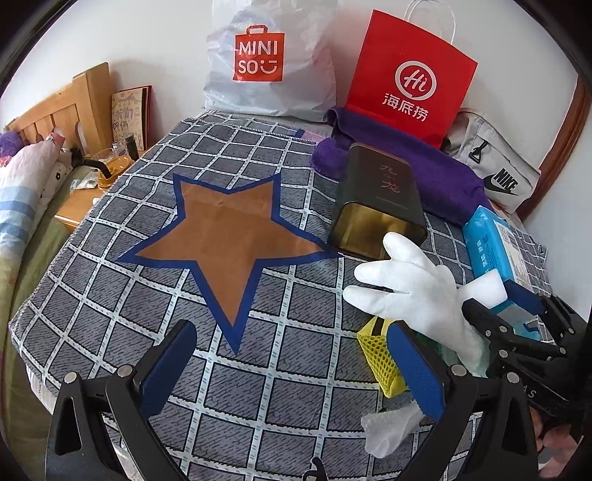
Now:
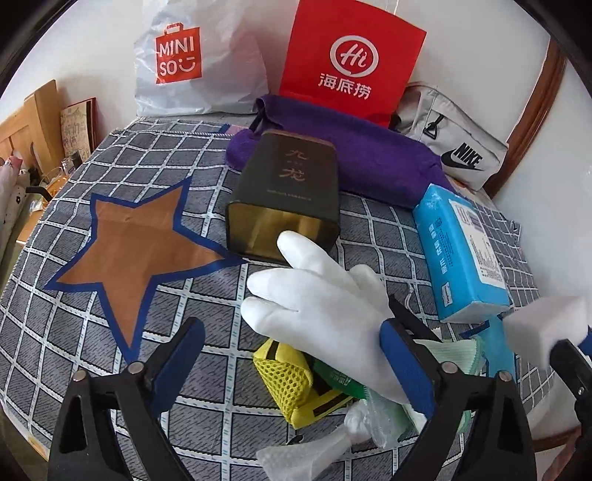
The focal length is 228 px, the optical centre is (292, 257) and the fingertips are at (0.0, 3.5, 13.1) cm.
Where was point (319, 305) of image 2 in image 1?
[425, 289]
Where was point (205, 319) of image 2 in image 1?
[311, 302]
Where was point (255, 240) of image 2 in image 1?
[348, 238]
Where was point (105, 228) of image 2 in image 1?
[194, 209]
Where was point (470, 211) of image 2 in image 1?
[509, 232]
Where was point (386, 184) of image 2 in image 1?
[441, 202]
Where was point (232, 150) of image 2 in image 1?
[319, 155]
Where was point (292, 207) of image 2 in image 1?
[396, 213]
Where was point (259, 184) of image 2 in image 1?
[367, 190]
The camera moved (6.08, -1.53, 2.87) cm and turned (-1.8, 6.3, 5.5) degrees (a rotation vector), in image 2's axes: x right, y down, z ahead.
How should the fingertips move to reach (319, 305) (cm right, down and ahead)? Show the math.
Match in image 1: (425, 289)
Lens distortion: too large to triangulate
Depth ~ 11.3 cm
Right of the camera = (x - centre x) * depth / focal length = (319 - 292) * 11.3 / 228 = 1.3 cm
Down from the camera = (y - centre y) * depth / focal length = (305 - 257) * 11.3 / 228 = 2.4 cm
Offset = (right, down, depth) - fingertips = (1.3, 2.4, 11.3) - (0.0, 3.5, 13.1) = (1.3, -1.1, -1.8) cm
Would closing now pinch that exact spot? maybe
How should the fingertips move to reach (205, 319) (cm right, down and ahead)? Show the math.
Match in image 1: (311, 302)
Lens distortion: too large to triangulate
Depth ~ 15.1 cm
Right of the camera ~ -6.3 cm
Down from the camera ~ 4.5 cm
Offset = (right, down, depth) - fingertips = (-6.3, 4.5, 15.1) - (0.0, 3.5, 13.1) = (-6.3, 1.0, 2.0) cm
Would closing now pinch that exact spot? no
